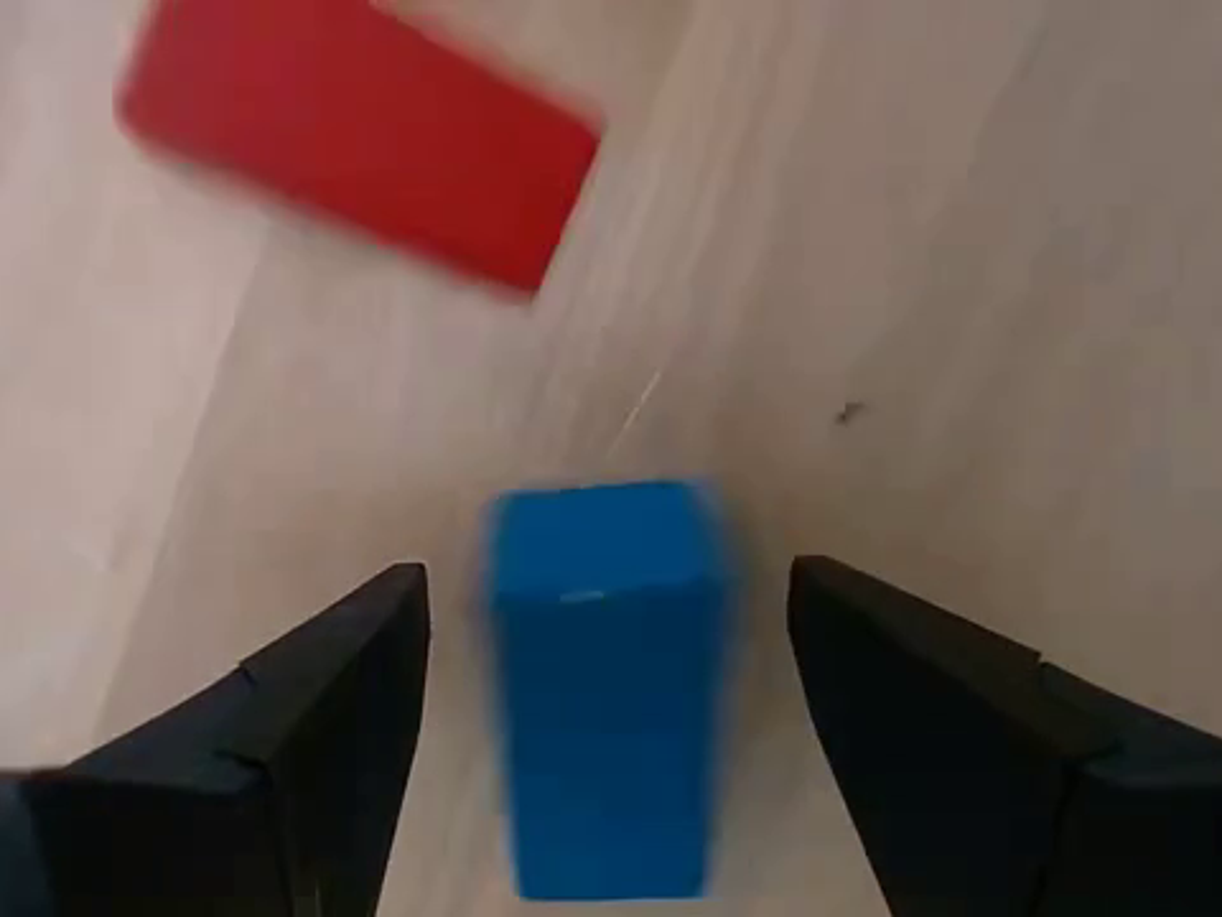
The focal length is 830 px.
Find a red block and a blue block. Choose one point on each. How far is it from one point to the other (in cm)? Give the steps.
Red block: pixel (362, 133), depth ≈ 10.9 cm
Blue block: pixel (602, 686), depth ≈ 10.5 cm
Difference in the image plane ≈ 7.9 cm
Depth difference = 10.9 − 10.5 = 0.4 cm
Distance = √(difference in the image plane² + depth difference²) = √(7.9² + 0.4²) = 7.9 cm
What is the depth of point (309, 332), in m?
0.128
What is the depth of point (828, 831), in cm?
12.7
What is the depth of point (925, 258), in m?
0.120
